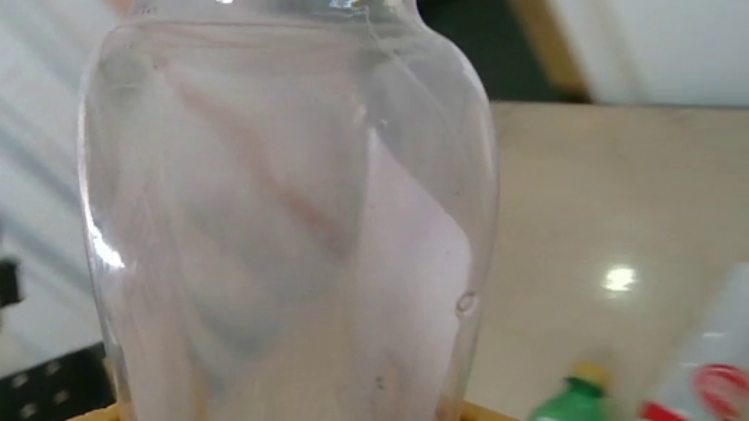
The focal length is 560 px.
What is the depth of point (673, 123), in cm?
61.7
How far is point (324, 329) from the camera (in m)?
0.067
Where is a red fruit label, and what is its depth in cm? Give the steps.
Pixel: (718, 383)
Edge pixels: (720, 365), (720, 420)
Apparent span = 420 - 365 = 55 px
Physical span ≈ 3.8 cm
Depth = focal length · physical span / apparent span = 560 · 3.8 / 55 = 38.7 cm
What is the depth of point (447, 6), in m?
3.008
